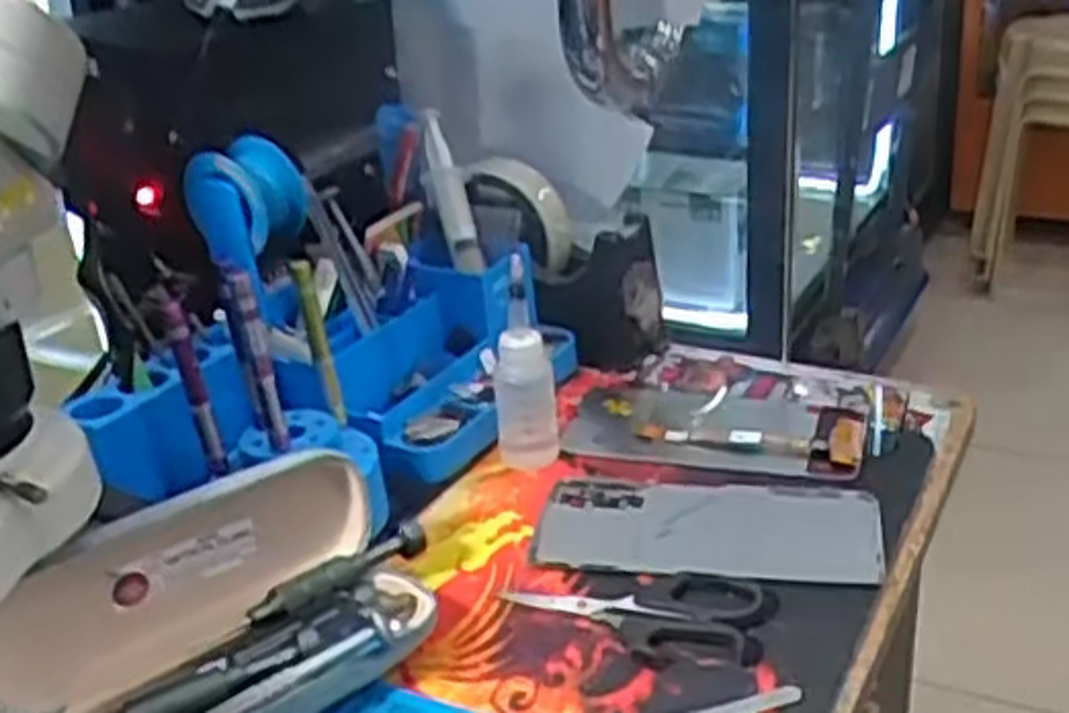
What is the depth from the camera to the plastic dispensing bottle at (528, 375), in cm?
63.6
